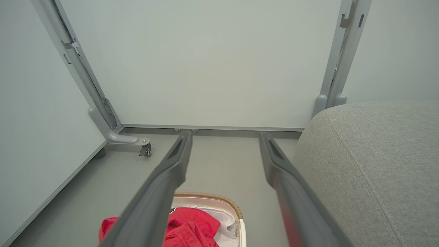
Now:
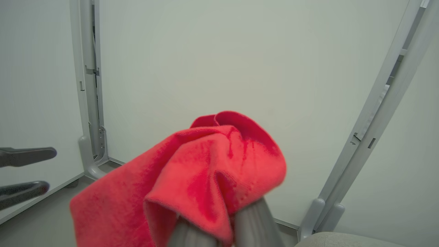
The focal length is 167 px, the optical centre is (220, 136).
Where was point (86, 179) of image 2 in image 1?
[112, 146]
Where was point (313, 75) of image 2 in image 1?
out of view
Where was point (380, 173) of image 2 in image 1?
[375, 50]
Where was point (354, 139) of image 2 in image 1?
[342, 22]
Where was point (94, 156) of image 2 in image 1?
[109, 127]
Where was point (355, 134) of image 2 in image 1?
[343, 16]
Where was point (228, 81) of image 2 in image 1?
[203, 0]
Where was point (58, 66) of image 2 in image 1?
[38, 43]
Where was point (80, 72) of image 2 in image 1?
[59, 46]
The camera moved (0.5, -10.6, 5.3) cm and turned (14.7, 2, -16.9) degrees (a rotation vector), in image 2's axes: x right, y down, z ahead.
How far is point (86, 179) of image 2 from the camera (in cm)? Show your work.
In image 1: (112, 146)
Lens distortion: too large to triangulate
Depth by eye ~ 81.0 cm
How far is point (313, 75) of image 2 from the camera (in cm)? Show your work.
In image 1: out of view, so can't triangulate
Depth by eye ~ 49.4 cm
